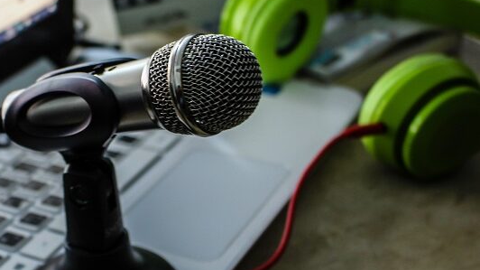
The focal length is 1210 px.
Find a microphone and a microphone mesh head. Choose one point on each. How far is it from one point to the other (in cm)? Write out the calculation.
Microphone: at (157, 91), depth ≈ 51.4 cm
Microphone mesh head: at (207, 84), depth ≈ 50.5 cm
Offset in the image plane ≈ 2.1 cm
Depth offset = 51.4 - 50.5 = 0.9 cm
Total distance = √(offset in the image plane² + depth offset²) = √(2.1² + 0.9²) = 2.3 cm
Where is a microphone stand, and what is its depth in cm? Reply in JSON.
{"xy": [100, 260], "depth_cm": 57.8}
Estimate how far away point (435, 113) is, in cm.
66.3
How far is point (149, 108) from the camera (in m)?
0.52
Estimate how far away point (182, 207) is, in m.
0.67
